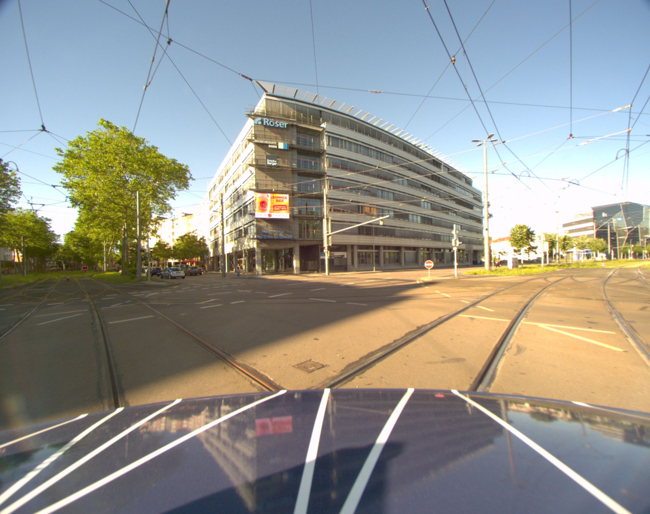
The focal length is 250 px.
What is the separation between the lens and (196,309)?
31.4 feet

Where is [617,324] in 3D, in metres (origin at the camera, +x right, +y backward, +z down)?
(7.64, -6.31, 1.77)

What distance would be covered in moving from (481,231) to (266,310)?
81.6 metres

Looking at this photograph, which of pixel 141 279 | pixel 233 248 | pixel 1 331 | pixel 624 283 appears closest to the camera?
pixel 1 331

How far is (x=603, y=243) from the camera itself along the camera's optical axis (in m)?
64.6

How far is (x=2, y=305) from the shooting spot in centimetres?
1186

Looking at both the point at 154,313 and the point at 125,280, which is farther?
the point at 125,280

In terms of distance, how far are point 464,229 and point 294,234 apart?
49.4m

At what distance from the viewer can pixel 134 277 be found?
87.5 feet

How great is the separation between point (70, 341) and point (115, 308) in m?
5.26

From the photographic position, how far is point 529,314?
7642 mm

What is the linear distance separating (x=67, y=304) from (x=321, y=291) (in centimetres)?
1220

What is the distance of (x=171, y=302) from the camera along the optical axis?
11.6 meters

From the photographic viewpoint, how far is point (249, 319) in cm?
760

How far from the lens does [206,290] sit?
16487mm

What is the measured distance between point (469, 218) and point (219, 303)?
236 ft

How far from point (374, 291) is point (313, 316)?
7314 mm

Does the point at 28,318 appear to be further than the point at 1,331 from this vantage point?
Yes

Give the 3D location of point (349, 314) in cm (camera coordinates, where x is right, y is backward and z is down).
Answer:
(80, -797, 188)

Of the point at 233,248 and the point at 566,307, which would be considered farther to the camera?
the point at 233,248

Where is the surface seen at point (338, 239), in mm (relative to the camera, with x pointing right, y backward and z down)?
(2002, -37086, -2554)

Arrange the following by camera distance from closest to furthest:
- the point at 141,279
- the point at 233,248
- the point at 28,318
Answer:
the point at 28,318
the point at 141,279
the point at 233,248

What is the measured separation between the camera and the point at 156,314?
884 cm
